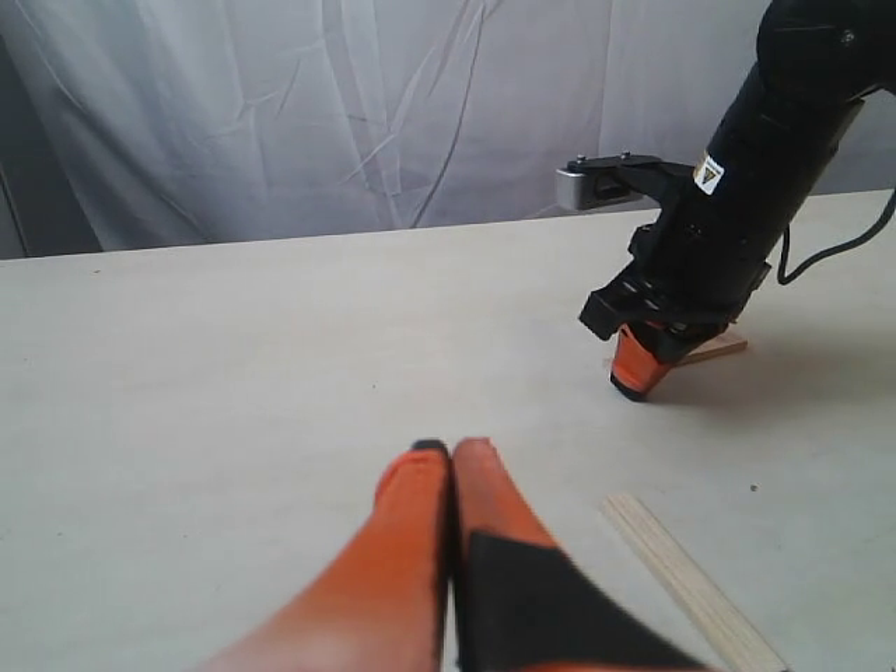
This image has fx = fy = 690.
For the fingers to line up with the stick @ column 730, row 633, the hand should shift 126 mm to the right.
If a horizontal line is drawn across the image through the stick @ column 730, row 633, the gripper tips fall above it.
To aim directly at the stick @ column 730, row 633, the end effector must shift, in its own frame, down.
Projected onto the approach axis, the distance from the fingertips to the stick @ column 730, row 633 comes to 141 mm.
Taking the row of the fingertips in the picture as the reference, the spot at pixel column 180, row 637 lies below it.
